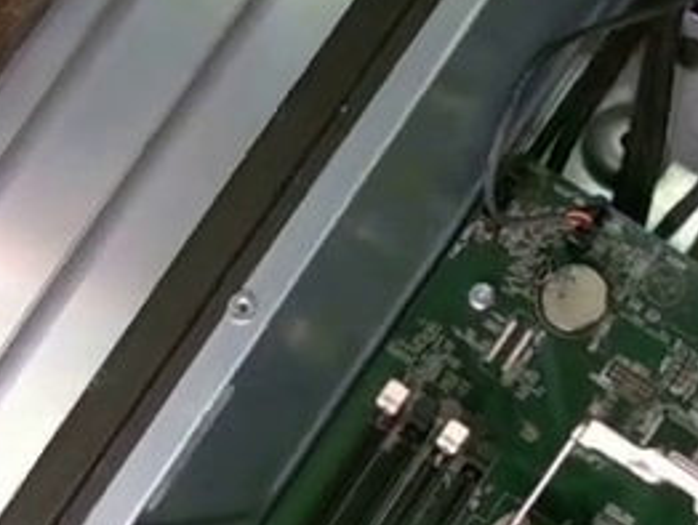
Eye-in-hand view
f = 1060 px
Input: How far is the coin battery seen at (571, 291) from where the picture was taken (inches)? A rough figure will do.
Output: around 12 inches
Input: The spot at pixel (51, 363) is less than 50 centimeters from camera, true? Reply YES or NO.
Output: YES
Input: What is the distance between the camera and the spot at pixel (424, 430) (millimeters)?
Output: around 303 millimeters
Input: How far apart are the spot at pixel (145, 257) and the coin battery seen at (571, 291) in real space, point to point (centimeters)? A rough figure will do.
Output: around 14 centimeters
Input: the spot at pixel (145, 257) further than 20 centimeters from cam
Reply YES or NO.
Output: YES
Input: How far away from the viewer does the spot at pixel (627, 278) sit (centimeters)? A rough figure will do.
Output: around 31 centimeters
